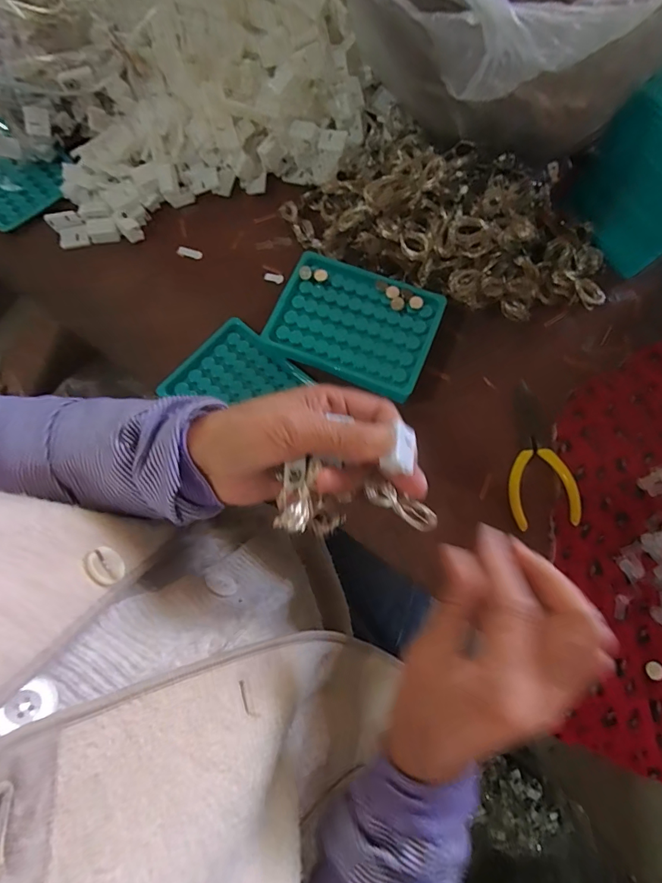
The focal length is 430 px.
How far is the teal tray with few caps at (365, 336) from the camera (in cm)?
36.0
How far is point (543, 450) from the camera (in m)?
0.343
